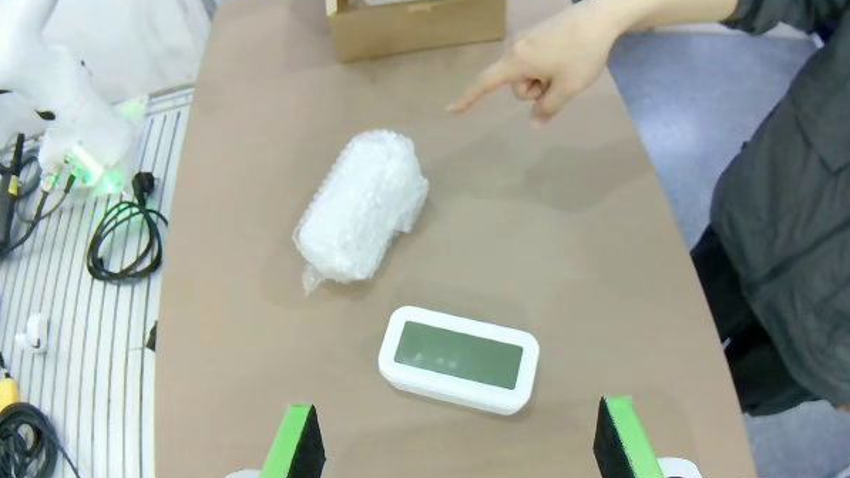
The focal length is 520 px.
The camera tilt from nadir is 30 deg.
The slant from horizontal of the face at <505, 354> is 0 deg.
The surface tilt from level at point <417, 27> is 87 deg.
